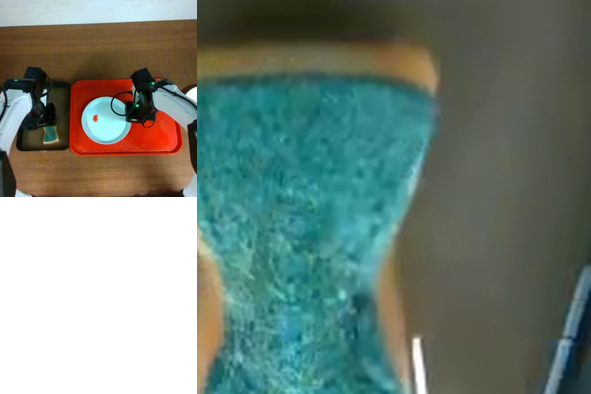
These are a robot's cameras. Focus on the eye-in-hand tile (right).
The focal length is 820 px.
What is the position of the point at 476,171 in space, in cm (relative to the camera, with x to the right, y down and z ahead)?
(1.8, -0.5, 18.6)

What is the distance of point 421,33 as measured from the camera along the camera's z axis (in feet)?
0.571

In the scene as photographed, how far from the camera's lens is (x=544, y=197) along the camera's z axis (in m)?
0.190

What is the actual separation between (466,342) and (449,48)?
71 mm

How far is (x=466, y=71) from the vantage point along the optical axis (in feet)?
0.584

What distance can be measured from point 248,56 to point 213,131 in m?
0.018

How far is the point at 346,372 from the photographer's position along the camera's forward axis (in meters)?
0.171

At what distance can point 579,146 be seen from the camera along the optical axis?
0.614 feet

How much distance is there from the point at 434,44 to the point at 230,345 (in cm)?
7.6

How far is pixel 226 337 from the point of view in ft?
0.552

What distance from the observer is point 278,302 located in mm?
161

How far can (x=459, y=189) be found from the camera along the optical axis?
0.187m

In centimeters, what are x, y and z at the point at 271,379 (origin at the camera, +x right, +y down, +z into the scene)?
(-2.6, 3.8, 16.7)

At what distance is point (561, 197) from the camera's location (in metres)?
0.191

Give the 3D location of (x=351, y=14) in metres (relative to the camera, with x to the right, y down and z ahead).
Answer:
(-0.009, -0.037, 0.171)
